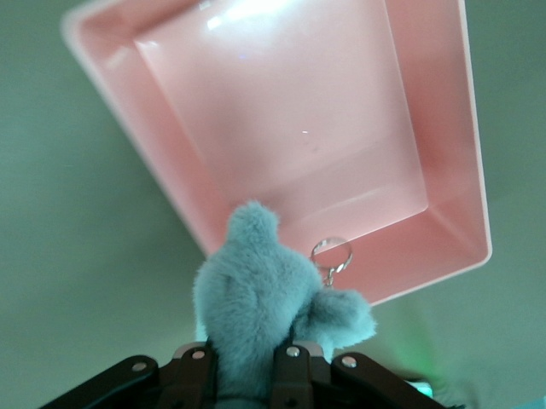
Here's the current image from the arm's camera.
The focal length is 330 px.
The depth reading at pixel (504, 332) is 52.0 centimeters.
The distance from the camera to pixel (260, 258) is 15.1 centimeters.
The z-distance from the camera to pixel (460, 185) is 31.0 centimeters.
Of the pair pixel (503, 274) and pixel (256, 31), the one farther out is pixel (503, 274).
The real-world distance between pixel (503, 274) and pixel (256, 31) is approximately 45.5 centimeters.
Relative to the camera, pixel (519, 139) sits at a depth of 36.6 centimeters.
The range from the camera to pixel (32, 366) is 45.9 centimeters.
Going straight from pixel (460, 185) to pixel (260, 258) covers 24.5 centimeters.
